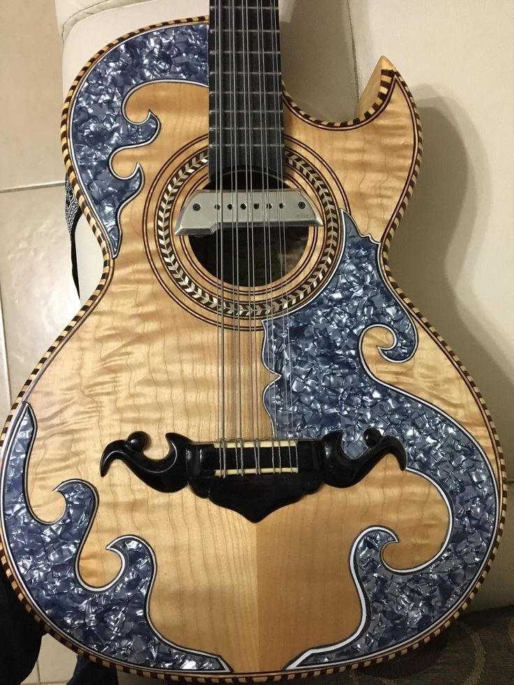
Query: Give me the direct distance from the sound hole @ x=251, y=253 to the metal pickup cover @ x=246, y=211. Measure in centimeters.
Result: approximately 3.6 centimetres
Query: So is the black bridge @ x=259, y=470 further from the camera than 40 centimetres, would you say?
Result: yes
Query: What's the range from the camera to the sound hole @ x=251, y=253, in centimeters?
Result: approximately 59.9 centimetres
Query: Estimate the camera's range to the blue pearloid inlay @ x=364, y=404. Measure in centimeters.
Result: approximately 55.4 centimetres
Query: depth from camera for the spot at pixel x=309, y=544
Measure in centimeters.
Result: approximately 52.7 centimetres
